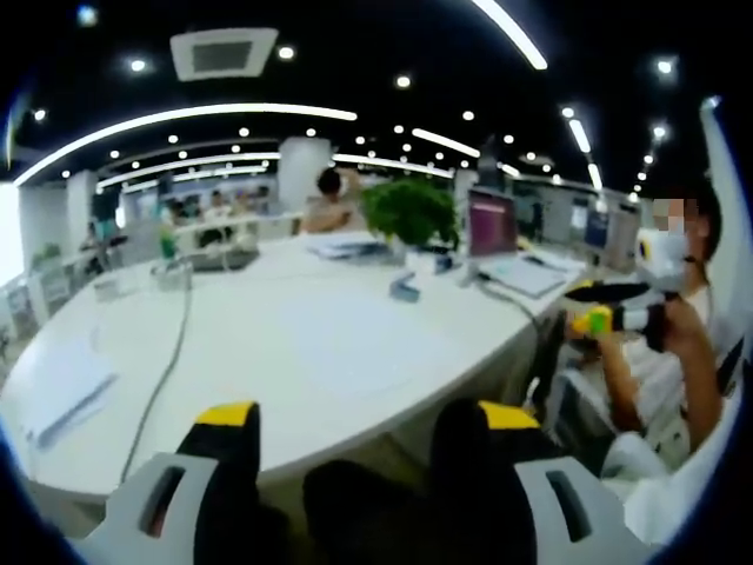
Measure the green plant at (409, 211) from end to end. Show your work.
Physical span ≈ 28.5 cm
Endpoints: (363, 210), (454, 213)
Span in the image = sqrt((454 - 363)^2 + (213 - 210)^2) = 91 px
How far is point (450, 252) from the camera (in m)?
0.795
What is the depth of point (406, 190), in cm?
72.6
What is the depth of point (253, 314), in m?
0.438
